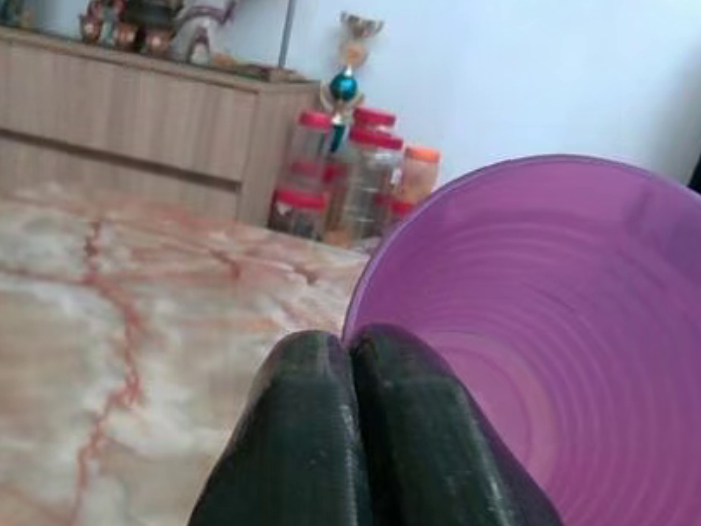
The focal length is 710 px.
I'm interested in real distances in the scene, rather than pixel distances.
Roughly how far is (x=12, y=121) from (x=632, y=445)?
4.222 ft

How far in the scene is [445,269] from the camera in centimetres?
14.4

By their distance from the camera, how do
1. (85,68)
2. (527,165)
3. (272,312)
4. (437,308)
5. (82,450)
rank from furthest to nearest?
(85,68)
(272,312)
(82,450)
(437,308)
(527,165)

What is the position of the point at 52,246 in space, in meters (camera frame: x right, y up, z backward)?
(-0.286, 0.016, -0.652)

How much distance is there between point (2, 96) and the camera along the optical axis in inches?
47.30

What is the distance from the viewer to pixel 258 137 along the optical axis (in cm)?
120.3

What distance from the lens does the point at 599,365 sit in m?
0.149

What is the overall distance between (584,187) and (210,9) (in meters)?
1.428

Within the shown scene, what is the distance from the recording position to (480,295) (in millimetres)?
152

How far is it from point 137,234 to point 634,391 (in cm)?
67.8

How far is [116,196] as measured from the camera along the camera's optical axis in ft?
2.899

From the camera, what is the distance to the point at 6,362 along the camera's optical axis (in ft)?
1.385

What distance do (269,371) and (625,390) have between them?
90 mm

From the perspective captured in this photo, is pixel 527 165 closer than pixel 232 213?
Yes

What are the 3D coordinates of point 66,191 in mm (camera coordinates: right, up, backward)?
(-357, 90, -860)

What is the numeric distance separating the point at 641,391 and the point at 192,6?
142.9 centimetres

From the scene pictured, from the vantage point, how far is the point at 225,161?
1181 millimetres

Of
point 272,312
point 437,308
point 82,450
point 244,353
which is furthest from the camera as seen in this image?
point 272,312

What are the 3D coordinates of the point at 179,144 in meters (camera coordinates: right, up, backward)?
(-0.293, 0.201, -1.184)

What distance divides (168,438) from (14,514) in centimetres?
10.1

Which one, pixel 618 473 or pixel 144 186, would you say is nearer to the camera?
pixel 618 473

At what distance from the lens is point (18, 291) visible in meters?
0.533

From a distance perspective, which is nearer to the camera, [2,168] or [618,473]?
[618,473]
